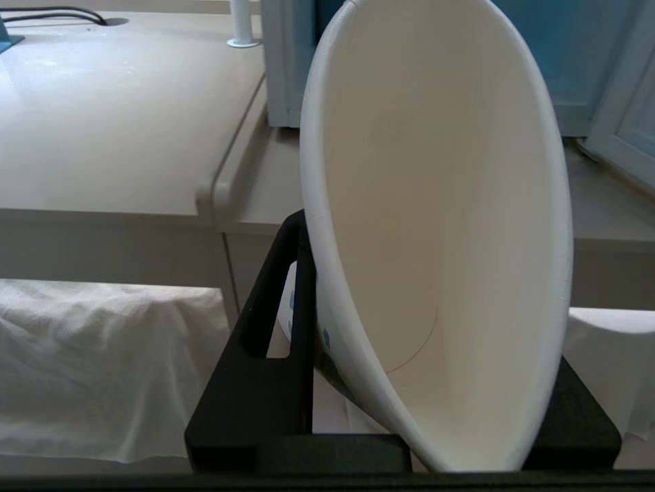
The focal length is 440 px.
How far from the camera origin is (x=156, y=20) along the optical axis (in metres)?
0.886

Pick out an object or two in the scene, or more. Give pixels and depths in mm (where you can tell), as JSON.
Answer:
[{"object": "cup", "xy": [438, 206]}, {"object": "counter", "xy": [70, 171], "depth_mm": 451}]

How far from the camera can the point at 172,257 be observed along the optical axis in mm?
437

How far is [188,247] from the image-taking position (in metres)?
0.426

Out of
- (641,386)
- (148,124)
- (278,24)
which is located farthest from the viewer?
(641,386)

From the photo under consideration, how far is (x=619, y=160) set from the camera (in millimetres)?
431

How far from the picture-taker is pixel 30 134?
0.511 meters

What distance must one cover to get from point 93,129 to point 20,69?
272mm

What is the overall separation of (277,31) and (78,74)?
387mm

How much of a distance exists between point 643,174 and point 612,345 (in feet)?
1.073

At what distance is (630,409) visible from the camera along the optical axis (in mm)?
675

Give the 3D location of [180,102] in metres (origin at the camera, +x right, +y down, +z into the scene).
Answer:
(-0.190, -0.186, 0.580)

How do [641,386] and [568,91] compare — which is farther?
[641,386]

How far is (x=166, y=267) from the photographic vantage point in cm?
44.6

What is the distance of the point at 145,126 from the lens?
52.7 centimetres

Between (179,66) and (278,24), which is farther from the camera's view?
(179,66)

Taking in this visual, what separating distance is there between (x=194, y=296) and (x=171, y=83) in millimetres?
314

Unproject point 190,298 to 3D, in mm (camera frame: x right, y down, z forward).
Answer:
(-211, 81, 692)
